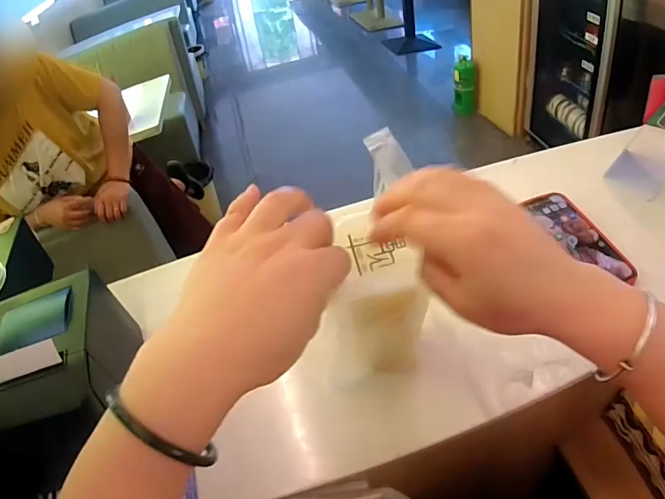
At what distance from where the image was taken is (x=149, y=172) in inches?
53.17

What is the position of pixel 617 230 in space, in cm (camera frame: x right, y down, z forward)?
(33.7, -2.5, 48.8)

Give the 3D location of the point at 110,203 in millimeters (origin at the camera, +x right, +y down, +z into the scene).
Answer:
(-548, -114, 1067)

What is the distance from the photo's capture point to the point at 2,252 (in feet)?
1.60

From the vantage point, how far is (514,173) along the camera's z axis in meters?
0.59

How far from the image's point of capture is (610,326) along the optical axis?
8.74 inches

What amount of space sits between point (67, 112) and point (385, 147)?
101.2cm

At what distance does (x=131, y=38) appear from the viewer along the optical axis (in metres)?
2.35

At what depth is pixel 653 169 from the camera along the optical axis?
0.56 meters

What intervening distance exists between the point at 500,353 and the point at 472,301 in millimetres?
184

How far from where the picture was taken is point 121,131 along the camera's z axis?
1.08m

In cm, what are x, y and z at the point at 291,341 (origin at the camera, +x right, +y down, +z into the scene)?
(-2.1, 4.6, 23.3)

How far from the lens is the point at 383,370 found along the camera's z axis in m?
0.39

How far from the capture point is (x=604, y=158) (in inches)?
23.63
